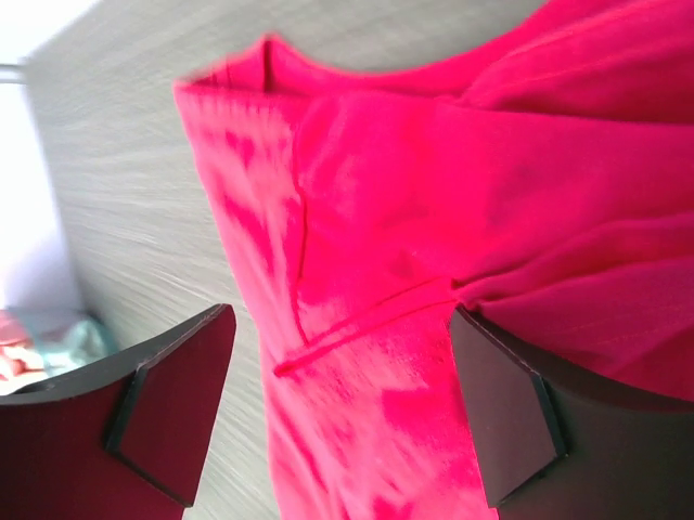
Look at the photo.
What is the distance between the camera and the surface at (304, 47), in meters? 0.174 m
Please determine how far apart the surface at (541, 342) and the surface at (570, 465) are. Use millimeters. 54 mm
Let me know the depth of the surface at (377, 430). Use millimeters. 177 mm
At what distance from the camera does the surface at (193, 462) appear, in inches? 4.2 in
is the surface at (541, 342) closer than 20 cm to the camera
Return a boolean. true
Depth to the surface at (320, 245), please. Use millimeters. 177 mm
